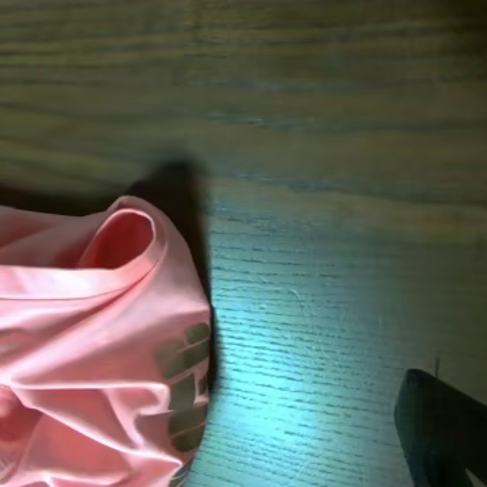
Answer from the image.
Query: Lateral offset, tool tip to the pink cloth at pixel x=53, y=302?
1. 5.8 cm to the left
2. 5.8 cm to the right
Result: 1
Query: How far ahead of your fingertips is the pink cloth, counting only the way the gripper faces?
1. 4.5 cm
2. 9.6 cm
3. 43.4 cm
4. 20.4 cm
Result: 2
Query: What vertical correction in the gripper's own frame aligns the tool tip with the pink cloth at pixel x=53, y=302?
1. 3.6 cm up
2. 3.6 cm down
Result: 2
